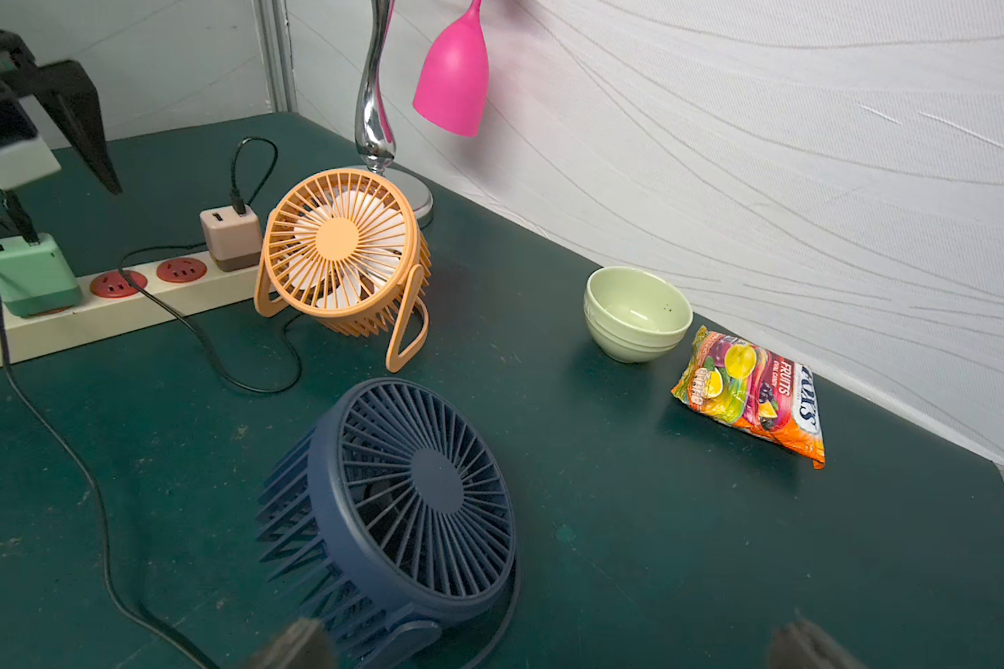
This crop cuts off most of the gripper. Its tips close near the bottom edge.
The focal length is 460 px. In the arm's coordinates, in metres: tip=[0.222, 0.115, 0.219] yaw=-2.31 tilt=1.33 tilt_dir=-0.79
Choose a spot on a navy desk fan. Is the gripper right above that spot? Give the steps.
Navy desk fan: pixel (416, 491)
Spot straight below the gripper: below the picture
Error right in the picture ≈ -0.047 m
Error up in the picture ≈ 0.108 m
Picture right, in the arm's axes = (cos(yaw), sin(yaw)) = (cos(-2.31), sin(-2.31)) = (-0.674, -0.739)
Picture up, in the arm's axes = (-sin(yaw), cos(yaw)) = (0.739, -0.674)
Move = error right * picture right + error up * picture up = -0.047 * (-0.674, -0.739) + 0.108 * (0.739, -0.674) = (0.111, -0.038) m
Goal = tip + move = (0.222, 0.115) + (0.111, -0.038) = (0.333, 0.077) m
Length of the move = sqrt(0.111^2 + (-0.038)^2) = 0.117 m
Lined up (within 0.02 m)? 0.117 >= 0.02, so no
